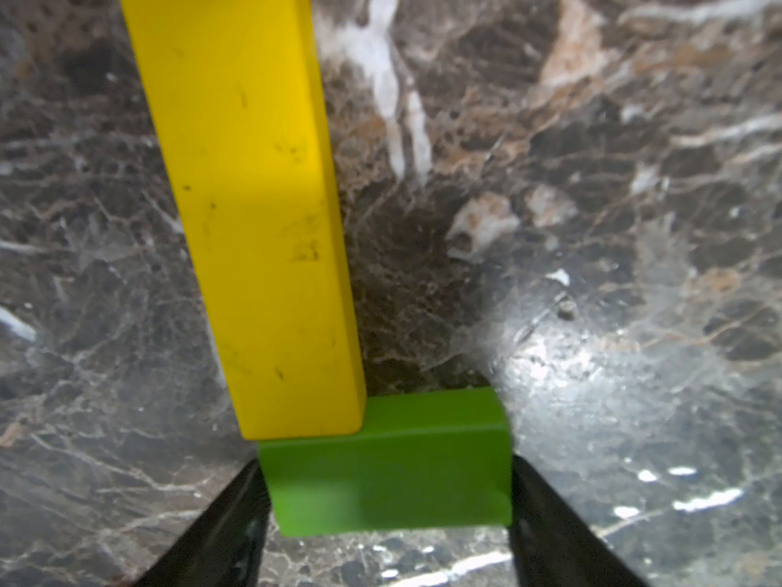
How long is the short green block at (x=420, y=471) at its longest point? (in centimeters) A rough figure will do. Reply in plain English. A ruler laid along the short green block at (x=420, y=471) would read about 6 cm.
I'd like the distance from the camera to the short green block at (x=420, y=471). (in centimeters) A rough figure will do. Reply in plain English. In camera coordinates, the short green block at (x=420, y=471) has a depth of 8 cm.
